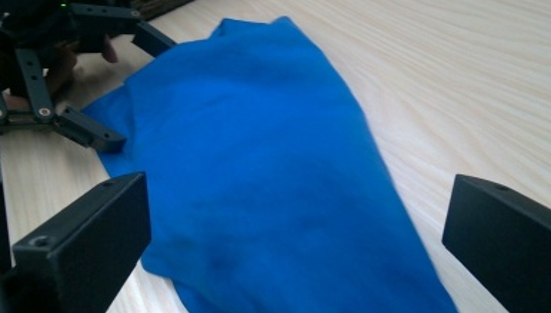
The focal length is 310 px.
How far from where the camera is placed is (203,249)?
0.522 ft

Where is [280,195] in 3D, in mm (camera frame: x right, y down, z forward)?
(3, 21, 171)

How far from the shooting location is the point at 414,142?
0.189 metres

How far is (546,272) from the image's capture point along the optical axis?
6.7 cm

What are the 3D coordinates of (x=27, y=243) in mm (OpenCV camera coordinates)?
(-44, 16, 53)

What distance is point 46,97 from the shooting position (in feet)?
0.607

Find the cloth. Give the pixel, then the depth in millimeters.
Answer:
[277,180], 176 millimeters

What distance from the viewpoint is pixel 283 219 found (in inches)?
6.45

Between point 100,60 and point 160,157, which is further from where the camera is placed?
point 100,60

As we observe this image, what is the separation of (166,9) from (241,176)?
25.2cm

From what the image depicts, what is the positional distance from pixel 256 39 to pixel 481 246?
0.689ft

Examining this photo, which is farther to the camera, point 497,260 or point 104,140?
point 104,140

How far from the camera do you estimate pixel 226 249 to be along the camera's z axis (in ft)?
0.516

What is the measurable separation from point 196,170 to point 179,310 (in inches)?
3.08

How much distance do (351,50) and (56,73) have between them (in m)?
0.243

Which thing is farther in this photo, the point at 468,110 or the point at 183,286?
the point at 468,110

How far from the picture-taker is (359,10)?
28.8 cm

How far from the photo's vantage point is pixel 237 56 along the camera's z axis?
0.775ft
